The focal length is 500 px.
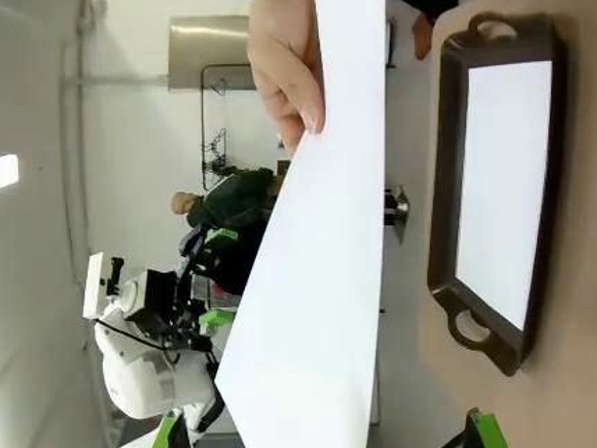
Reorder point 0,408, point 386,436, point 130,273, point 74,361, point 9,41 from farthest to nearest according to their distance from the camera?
point 386,436 > point 74,361 > point 9,41 > point 0,408 > point 130,273

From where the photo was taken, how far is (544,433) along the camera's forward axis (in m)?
0.466

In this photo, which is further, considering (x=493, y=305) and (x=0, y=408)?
(x=0, y=408)

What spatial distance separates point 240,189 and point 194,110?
1113 mm

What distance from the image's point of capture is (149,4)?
400.4cm

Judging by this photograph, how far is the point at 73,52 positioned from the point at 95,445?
11.574 feet

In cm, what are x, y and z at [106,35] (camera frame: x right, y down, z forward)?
(-169.1, -168.8, 402.2)

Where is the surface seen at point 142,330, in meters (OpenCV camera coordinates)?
(-0.198, 0.131, 0.606)

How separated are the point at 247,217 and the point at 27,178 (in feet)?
5.382

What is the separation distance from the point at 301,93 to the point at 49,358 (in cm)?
378.0

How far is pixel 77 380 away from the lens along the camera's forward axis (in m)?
3.902

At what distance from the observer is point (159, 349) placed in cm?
61.8

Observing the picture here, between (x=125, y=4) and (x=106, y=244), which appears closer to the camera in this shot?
(x=125, y=4)

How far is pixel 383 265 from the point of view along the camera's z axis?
4485 mm

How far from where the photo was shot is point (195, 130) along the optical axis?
4.242 meters

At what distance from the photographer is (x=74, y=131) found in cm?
404.0

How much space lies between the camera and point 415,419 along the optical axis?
356.4cm

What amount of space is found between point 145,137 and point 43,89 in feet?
3.360

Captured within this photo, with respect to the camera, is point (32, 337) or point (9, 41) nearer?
point (9, 41)

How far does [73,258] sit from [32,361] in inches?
46.78

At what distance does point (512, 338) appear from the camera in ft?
1.768

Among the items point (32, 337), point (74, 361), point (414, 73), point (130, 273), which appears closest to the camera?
point (130, 273)

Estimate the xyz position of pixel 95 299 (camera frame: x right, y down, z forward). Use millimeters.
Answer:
(-232, 82, 537)
